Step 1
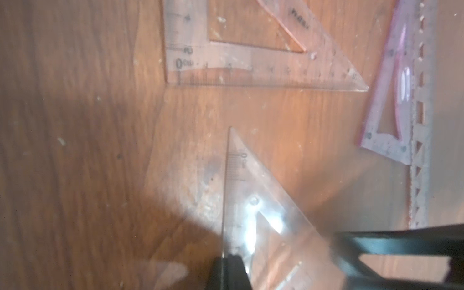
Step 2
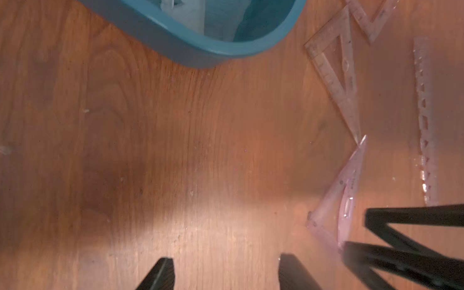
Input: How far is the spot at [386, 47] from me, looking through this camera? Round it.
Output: 24 cm
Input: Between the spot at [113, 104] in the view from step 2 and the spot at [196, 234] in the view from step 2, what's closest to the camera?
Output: The spot at [113, 104] in the view from step 2
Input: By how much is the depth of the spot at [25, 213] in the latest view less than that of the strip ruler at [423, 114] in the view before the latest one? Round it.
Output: 4 cm
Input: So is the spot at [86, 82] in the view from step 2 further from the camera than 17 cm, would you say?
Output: No
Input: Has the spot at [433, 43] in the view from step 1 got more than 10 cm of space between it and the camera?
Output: Yes
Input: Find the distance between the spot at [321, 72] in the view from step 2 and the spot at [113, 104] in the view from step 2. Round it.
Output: 18 cm
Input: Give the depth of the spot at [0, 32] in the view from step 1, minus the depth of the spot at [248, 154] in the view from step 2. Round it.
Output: -12 cm
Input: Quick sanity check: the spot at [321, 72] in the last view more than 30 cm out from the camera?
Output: No
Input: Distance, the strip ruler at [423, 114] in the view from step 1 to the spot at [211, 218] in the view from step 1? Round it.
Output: 18 cm
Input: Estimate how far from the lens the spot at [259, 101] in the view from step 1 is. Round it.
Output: 9 cm
